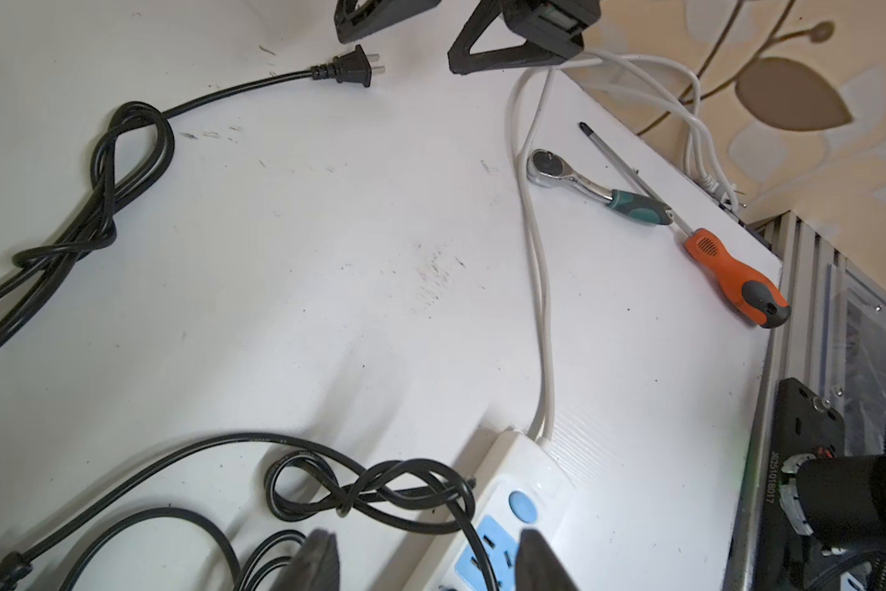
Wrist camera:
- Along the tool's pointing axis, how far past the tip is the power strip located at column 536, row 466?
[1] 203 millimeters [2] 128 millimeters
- 2
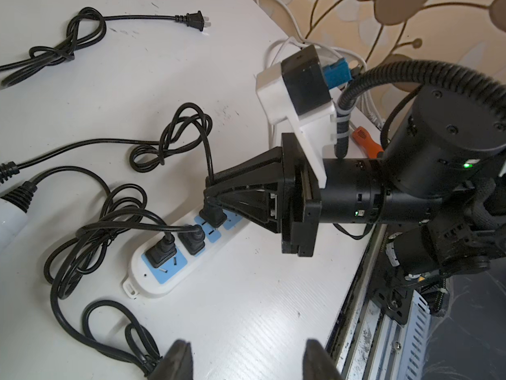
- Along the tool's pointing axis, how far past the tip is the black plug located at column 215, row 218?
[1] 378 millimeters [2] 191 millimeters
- 2
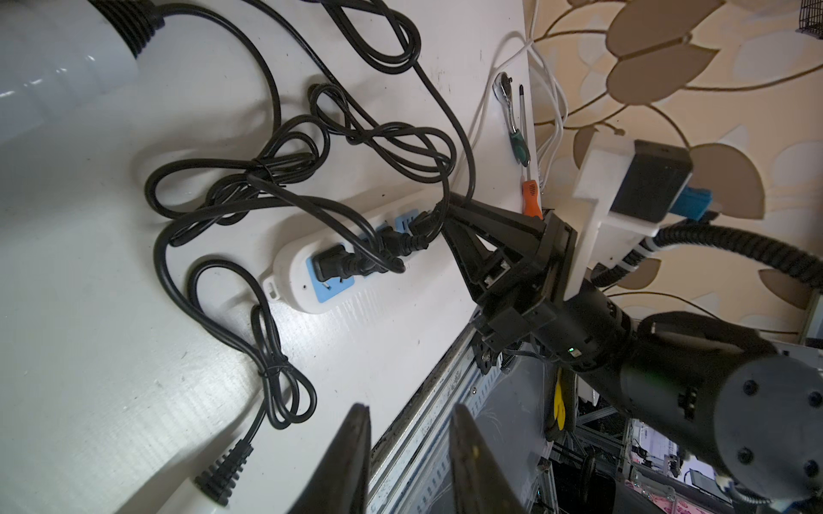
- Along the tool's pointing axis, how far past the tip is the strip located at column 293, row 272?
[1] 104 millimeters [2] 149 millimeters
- 1
